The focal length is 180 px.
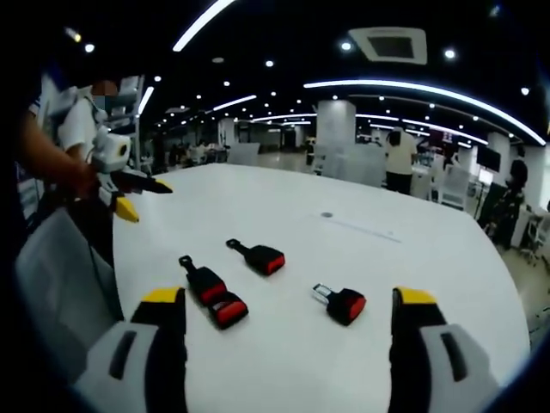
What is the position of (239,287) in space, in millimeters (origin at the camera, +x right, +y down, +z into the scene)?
(-72, 132, 286)

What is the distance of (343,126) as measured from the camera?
482.2cm

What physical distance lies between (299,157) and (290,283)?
574.1 centimetres

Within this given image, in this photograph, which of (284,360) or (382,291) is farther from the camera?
(382,291)

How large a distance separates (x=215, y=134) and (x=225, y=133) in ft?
1.267

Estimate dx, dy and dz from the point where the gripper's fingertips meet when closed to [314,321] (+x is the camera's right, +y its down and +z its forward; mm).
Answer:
(44, 98, 99)

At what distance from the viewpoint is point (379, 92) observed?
367.5 cm

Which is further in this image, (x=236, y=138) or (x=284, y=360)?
(x=236, y=138)

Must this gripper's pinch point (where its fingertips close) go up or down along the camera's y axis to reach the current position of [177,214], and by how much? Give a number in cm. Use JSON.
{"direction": "up", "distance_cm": 4.8}

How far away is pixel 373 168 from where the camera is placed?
112.9 cm

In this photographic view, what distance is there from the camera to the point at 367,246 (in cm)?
40.7

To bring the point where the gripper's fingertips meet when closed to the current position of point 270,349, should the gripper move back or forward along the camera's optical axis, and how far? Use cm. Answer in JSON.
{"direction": "forward", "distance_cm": 5.5}

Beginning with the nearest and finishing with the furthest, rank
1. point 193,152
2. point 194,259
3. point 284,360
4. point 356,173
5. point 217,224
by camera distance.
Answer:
point 284,360 < point 194,259 < point 217,224 < point 356,173 < point 193,152

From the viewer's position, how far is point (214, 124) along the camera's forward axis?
5.694 meters

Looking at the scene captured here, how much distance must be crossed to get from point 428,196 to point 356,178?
181.7 cm

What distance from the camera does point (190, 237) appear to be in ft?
1.397

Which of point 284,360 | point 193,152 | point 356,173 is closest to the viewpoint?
point 284,360

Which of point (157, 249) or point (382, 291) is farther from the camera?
point (157, 249)

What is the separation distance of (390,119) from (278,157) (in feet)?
13.954

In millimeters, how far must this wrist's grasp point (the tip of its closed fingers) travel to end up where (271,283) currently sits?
188

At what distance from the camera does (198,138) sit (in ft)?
18.583

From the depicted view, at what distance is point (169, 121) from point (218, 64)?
132.78 inches

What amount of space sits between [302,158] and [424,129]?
15.322 feet

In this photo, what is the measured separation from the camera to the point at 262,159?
18.805 ft

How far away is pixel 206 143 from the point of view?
18.982 feet

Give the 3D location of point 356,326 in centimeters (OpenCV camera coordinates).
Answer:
(10.8, 16.8, 20.7)

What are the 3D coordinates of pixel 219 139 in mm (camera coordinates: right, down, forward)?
(-2223, -2540, 5889)
